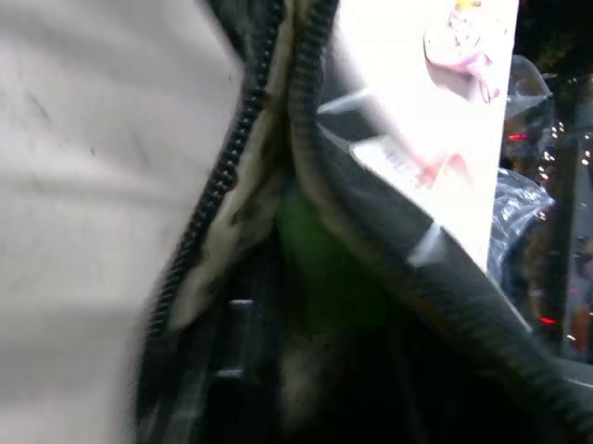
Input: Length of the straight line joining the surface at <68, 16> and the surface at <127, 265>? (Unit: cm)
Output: The straight-line distance between the surface at <68, 16> and the surface at <127, 265> is 10.4 cm.
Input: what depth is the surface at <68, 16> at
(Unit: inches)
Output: The estimated depth of the surface at <68, 16> from the camera is 5.7 in.
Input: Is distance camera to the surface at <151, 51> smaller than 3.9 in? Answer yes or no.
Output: No.
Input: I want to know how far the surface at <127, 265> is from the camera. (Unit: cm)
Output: The distance between the lens and the surface at <127, 265> is 16.1 cm.
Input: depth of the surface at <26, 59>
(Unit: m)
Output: The surface at <26, 59> has a depth from the camera of 0.134 m.
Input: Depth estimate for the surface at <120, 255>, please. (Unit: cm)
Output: From where the picture was taken, the surface at <120, 255> is about 15.9 cm away.
